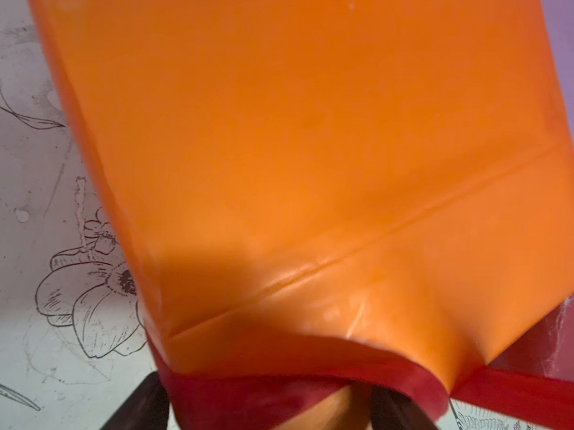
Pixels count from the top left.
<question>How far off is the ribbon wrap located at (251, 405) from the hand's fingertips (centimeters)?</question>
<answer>1.8 cm</answer>
